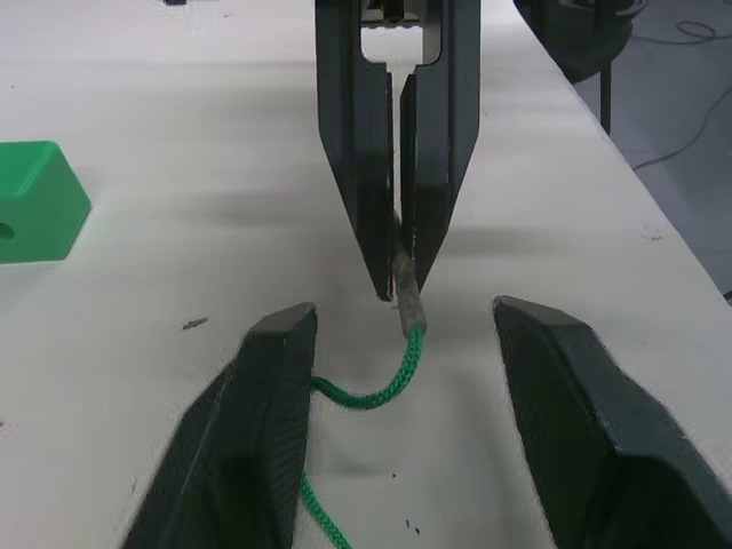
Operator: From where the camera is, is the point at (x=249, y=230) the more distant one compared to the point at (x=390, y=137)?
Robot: yes
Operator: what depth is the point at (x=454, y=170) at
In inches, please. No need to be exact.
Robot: 4
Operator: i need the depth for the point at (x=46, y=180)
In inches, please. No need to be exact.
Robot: 6
